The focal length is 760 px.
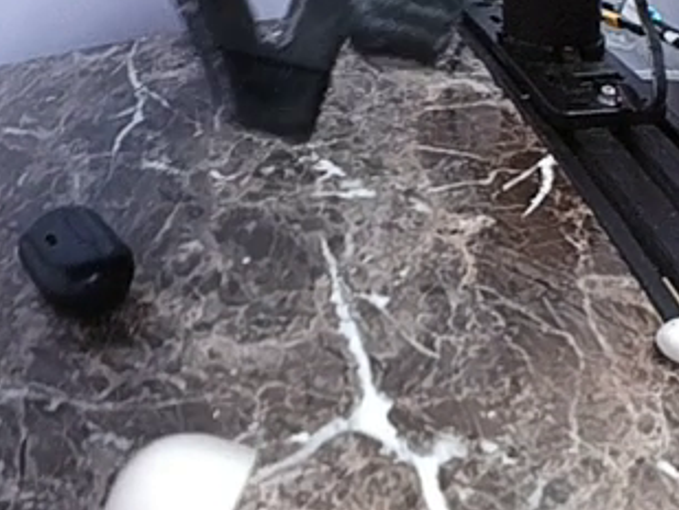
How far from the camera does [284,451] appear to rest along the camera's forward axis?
0.224 m

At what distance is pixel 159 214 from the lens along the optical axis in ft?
1.122

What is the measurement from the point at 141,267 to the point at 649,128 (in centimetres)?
27.0

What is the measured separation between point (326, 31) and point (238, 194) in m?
0.217

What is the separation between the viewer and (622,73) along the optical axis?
417 millimetres

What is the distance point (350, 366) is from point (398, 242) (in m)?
0.073

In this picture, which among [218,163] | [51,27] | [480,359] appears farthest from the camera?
[51,27]

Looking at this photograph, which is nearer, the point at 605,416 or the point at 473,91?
the point at 605,416

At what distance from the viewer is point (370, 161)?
367 millimetres

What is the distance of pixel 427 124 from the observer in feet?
1.301

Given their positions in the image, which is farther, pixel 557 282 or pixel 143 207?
pixel 143 207

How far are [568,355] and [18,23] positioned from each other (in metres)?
0.571

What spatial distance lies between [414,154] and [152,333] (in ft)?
0.531

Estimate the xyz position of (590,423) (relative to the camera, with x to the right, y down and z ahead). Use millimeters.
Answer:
(79, 51, 224)

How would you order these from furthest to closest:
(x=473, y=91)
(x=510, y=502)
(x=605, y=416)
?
(x=473, y=91) → (x=605, y=416) → (x=510, y=502)

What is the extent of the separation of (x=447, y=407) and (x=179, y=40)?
0.411 metres

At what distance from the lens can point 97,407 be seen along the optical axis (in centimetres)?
24.3

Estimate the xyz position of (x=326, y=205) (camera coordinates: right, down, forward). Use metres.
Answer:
(-0.006, -0.022, 0.337)

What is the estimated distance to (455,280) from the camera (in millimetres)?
287

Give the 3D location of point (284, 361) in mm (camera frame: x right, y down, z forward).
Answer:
(-19, 36, 257)

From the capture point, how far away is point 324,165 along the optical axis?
0.366 m

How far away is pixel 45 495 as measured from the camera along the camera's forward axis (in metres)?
0.213

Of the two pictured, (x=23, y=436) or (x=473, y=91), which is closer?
(x=23, y=436)
